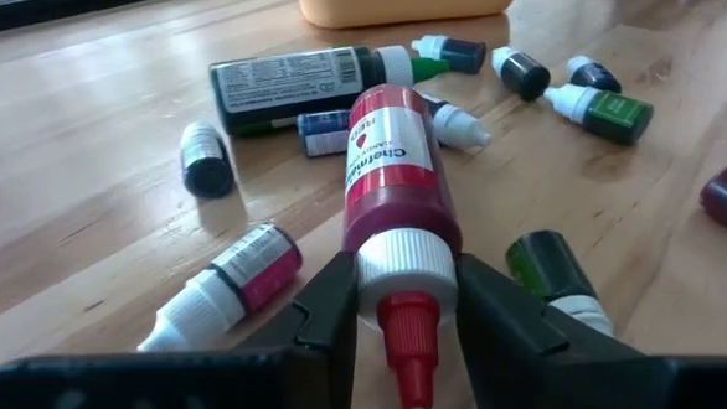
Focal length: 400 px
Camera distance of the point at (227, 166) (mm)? 167
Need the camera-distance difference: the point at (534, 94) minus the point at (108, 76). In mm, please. -60
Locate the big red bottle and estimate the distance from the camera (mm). (395, 182), 115 mm
